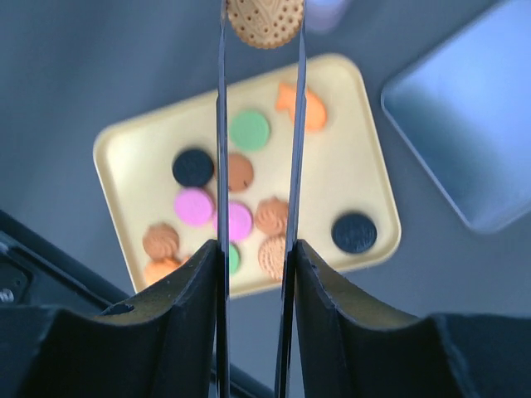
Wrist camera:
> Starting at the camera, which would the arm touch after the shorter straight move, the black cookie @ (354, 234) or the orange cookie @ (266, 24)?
The orange cookie.
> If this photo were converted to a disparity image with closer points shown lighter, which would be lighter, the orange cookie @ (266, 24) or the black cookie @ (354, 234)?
The orange cookie.
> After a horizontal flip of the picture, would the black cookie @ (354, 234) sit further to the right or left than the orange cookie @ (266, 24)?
Left.
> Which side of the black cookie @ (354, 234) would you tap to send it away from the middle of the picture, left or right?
Left.
